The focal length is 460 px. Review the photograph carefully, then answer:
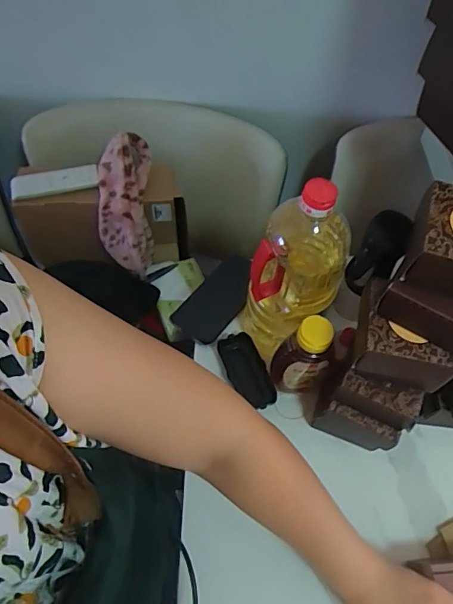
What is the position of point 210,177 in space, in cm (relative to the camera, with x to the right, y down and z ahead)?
(-3.1, -23.7, 87.5)

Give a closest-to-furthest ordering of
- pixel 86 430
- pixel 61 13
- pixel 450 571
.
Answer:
pixel 86 430
pixel 450 571
pixel 61 13

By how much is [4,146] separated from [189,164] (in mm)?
401

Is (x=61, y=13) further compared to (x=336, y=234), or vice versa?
(x=61, y=13)

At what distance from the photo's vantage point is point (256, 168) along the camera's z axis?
33.03 inches

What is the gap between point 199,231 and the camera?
94.9 centimetres

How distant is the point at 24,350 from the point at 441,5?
2.039ft

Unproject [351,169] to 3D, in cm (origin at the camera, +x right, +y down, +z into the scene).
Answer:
(23.1, -24.4, 85.0)

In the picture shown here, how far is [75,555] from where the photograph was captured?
29.7 cm

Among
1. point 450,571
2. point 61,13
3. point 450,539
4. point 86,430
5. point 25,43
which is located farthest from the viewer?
point 25,43

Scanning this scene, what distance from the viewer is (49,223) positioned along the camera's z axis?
765mm

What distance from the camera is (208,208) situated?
3.004 feet

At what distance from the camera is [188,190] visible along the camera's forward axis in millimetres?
897

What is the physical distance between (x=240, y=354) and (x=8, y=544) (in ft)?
1.43

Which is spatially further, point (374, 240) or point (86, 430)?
point (374, 240)

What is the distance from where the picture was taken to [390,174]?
0.84 meters

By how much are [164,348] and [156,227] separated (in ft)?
1.53

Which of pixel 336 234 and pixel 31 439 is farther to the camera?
pixel 336 234

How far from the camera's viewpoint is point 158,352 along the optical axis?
1.166 feet

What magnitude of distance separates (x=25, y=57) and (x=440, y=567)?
1.02m

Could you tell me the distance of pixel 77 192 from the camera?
742mm

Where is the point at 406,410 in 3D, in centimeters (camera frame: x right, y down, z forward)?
(19.4, 11.7, 49.8)

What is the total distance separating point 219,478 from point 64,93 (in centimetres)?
83.8
